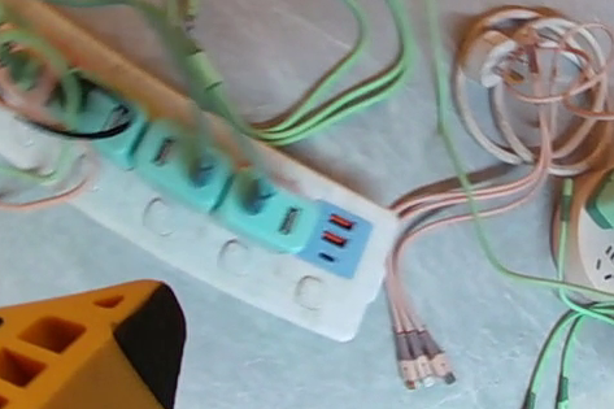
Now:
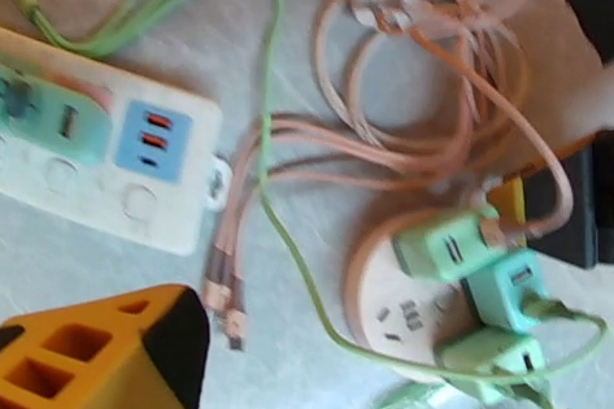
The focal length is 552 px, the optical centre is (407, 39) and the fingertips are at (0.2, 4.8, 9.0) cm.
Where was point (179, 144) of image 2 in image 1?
[358, 246]
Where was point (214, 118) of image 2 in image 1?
[392, 227]
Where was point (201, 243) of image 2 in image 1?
[368, 332]
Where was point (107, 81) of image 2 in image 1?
[297, 177]
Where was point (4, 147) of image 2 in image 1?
[177, 218]
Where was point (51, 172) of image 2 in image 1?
[227, 251]
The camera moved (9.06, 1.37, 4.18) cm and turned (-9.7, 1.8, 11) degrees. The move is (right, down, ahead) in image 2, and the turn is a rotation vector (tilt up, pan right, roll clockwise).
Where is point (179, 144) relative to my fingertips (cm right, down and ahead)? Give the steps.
In image 1: (358, 246)
Lens distortion: too large to triangulate
Depth ≈ 24.1 cm
Right of the camera ≈ -10.8 cm
Down from the camera ≈ 5.0 cm
From the fingertips = (right, down, depth) - fingertips = (-10.8, 5.0, 24.1) - (0.2, 4.8, 9.0) = (-11.0, 0.2, 15.1) cm
Would closing now pinch that exact spot? no
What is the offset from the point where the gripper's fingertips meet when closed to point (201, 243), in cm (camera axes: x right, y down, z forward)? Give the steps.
In image 1: (368, 332)
Lens distortion: too large to triangulate
Depth ≈ 25.7 cm
Right of the camera ≈ -10.7 cm
Down from the camera ≈ 10.6 cm
From the fingertips = (right, down, depth) - fingertips = (-10.7, 10.6, 25.7) - (0.2, 4.8, 9.0) = (-10.9, 5.8, 16.7) cm
Would closing now pinch that exact spot? no
